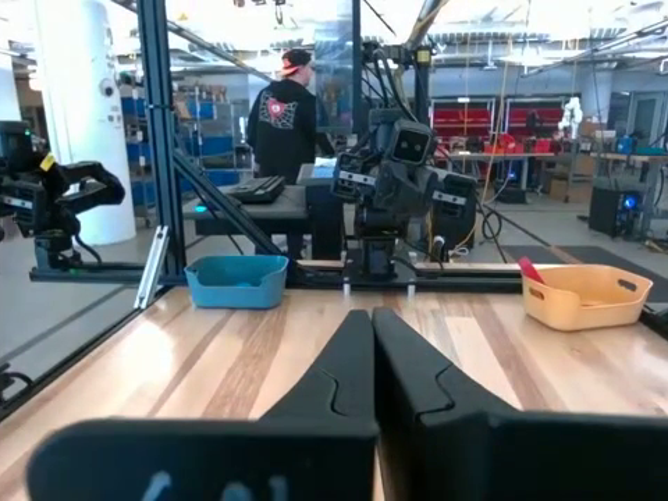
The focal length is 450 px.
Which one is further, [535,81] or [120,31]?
[535,81]

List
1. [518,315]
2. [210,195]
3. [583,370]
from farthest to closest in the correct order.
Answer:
[210,195] > [518,315] > [583,370]

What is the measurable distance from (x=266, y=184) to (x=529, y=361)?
41.84 inches

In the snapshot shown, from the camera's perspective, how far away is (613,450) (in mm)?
36

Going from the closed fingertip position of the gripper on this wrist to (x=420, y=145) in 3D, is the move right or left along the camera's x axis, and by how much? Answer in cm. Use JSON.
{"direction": "right", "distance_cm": 10.6}

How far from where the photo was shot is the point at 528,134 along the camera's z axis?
5049 millimetres

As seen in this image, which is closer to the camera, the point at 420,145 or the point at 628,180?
the point at 420,145

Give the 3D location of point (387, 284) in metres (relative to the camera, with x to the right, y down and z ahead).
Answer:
(0.089, 0.057, 0.757)

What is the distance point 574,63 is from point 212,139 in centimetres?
398.2

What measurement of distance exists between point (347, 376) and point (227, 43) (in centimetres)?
510.4

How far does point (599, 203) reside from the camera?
5.000 metres

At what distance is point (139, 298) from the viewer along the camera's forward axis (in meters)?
0.698

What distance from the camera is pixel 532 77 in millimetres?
4950

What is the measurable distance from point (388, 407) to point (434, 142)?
56.2cm

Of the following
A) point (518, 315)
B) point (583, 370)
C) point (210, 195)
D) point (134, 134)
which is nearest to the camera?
point (583, 370)

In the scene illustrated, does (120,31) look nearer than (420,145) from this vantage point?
No

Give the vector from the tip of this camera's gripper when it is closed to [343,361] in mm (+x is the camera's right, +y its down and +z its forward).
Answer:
(-6, -1, -33)

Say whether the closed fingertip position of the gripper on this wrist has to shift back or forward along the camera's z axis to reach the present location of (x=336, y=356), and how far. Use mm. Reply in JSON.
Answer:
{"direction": "back", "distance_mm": 31}

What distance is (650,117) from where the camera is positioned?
4788mm

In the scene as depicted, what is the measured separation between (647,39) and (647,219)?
1.876 m

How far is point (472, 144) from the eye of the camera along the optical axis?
16.739 feet

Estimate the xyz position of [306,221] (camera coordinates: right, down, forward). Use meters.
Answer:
(-0.071, -0.073, 1.164)

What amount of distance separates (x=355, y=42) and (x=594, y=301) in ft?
2.248

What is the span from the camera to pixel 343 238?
1186 mm

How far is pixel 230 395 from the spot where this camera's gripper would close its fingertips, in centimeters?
39.1

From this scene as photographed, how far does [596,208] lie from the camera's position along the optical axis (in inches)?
198.73

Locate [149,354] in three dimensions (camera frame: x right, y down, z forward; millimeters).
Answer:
(-228, 128, 545)
